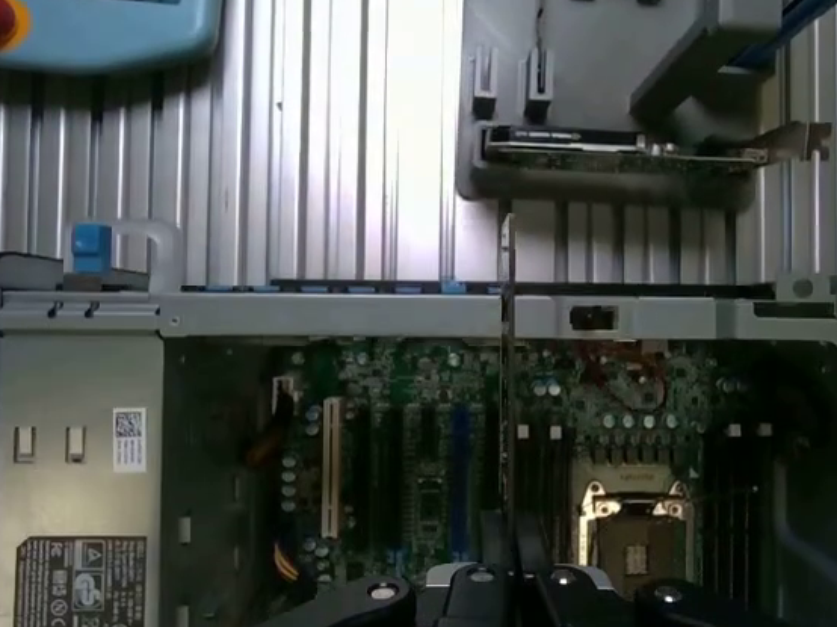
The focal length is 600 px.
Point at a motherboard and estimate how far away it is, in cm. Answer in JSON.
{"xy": [390, 475], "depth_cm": 38.4}
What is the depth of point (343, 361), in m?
0.39
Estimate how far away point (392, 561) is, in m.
0.38
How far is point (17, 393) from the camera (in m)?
0.23
